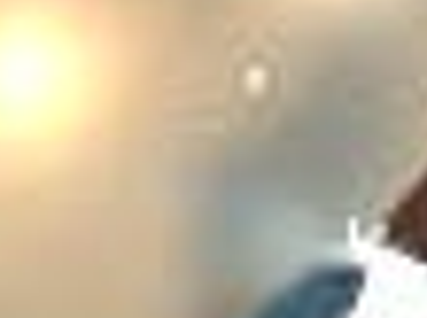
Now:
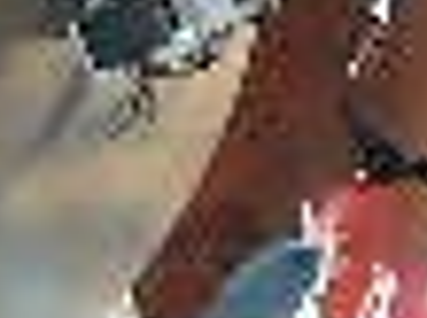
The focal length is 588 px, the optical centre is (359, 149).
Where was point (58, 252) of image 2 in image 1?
[322, 165]
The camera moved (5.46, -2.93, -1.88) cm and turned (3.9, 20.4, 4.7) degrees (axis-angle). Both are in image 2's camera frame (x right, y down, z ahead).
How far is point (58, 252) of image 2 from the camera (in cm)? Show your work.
Same point in image 1: (322, 165)
Lens distortion: too large to triangulate
Depth by eye ≈ 40.9 cm
